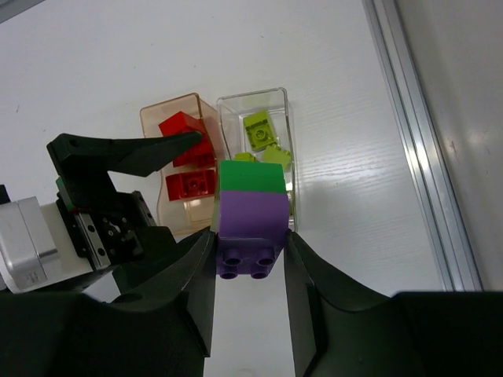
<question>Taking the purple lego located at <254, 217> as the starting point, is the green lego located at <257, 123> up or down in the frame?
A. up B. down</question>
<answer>A</answer>
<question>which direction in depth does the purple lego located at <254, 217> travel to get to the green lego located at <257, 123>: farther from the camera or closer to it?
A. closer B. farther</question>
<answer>B</answer>
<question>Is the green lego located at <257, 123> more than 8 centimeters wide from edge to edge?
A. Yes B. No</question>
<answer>B</answer>
